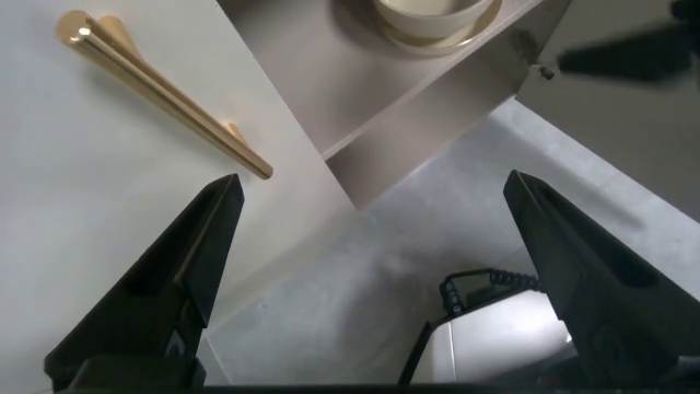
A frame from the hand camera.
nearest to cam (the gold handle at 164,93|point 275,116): gold handle at 164,93
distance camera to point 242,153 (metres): 0.213
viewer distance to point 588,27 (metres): 0.476
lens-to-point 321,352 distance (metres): 0.757
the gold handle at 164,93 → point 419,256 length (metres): 0.691
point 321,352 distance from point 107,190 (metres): 0.647
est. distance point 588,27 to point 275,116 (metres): 0.477
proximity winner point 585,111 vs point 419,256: point 585,111
